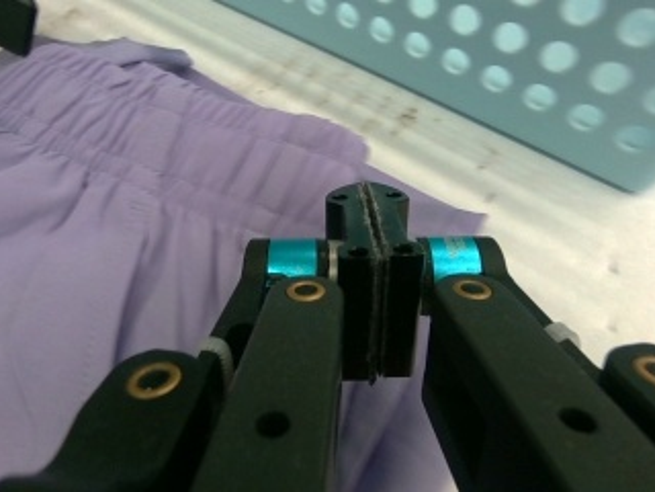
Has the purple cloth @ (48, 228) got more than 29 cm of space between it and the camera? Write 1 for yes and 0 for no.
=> 0
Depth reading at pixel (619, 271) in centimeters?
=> 13.5
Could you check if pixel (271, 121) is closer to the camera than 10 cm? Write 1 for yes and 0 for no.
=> 0
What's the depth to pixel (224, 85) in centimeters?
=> 18.1
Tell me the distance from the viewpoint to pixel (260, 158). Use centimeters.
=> 12.2
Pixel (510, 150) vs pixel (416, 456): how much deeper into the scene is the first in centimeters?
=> 5.8
